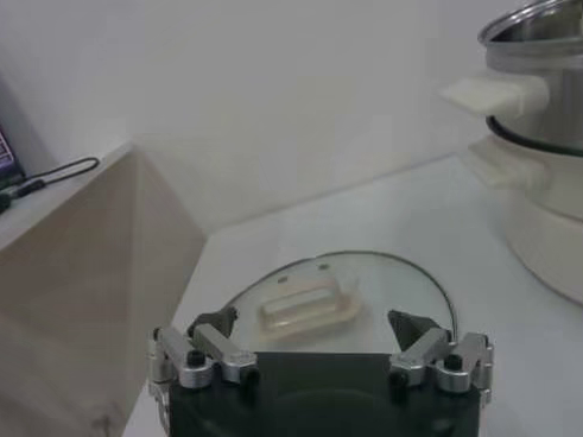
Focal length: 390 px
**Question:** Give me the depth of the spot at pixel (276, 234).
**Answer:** Maybe 62.4 cm.

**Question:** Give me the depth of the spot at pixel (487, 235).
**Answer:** Maybe 44.0 cm.

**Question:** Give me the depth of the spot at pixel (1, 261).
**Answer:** Maybe 78.3 cm.

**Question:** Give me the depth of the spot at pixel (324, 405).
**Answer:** Maybe 13.2 cm.

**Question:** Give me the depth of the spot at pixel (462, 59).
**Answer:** Maybe 57.6 cm.

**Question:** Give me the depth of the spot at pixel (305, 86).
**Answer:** Maybe 60.6 cm.

